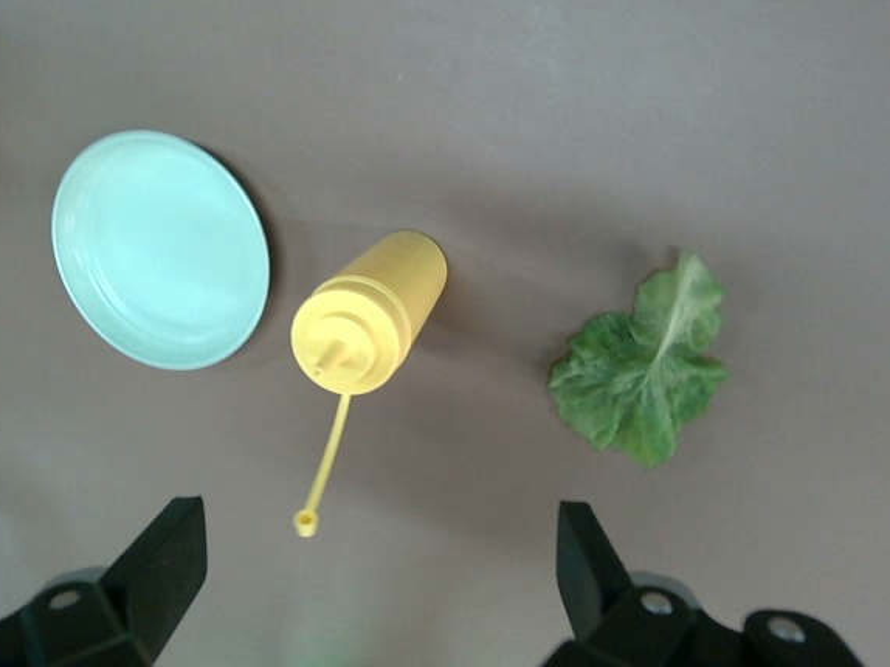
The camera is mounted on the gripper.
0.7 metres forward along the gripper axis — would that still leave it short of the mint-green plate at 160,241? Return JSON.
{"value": false}

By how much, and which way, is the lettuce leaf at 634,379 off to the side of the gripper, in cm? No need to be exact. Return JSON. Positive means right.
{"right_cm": 17}

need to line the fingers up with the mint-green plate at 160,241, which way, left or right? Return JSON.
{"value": "left"}

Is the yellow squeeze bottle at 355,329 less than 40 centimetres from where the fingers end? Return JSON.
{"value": true}

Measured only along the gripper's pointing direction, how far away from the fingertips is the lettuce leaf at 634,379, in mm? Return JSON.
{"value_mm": 278}

